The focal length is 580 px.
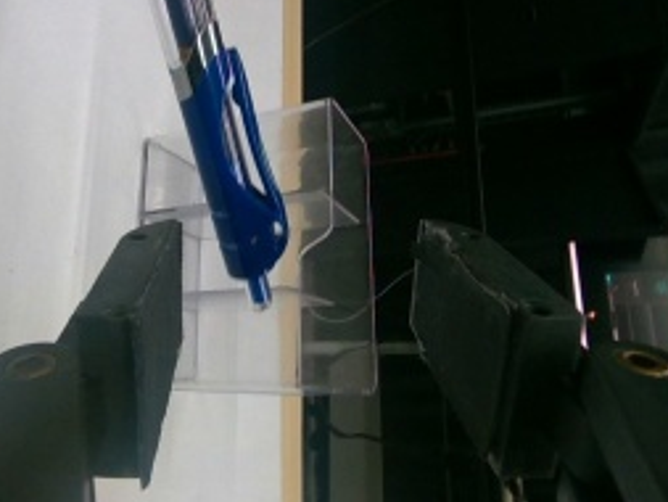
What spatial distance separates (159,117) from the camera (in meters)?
0.298

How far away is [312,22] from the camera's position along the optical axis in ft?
5.573

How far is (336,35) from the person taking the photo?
5.506ft

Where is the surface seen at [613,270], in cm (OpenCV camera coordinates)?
(80.9, 5.5, 182.6)

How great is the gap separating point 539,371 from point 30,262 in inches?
7.53

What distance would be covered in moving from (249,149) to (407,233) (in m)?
1.684

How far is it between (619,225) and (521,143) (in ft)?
1.384

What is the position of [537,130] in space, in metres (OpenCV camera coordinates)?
(0.698, -0.423, 2.119)

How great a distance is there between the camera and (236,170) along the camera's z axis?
112 mm

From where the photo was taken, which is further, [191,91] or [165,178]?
[165,178]

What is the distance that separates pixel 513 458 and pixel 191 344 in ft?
0.621

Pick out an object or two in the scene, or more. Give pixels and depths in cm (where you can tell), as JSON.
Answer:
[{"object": "organizer", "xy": [323, 244]}, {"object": "pen", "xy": [225, 154], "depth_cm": 11.0}]

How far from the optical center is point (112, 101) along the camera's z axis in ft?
0.853

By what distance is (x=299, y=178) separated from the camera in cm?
24.7

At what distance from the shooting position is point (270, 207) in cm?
11.9

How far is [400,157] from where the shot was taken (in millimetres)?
1879

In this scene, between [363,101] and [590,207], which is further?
[590,207]

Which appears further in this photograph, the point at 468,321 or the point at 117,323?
the point at 468,321
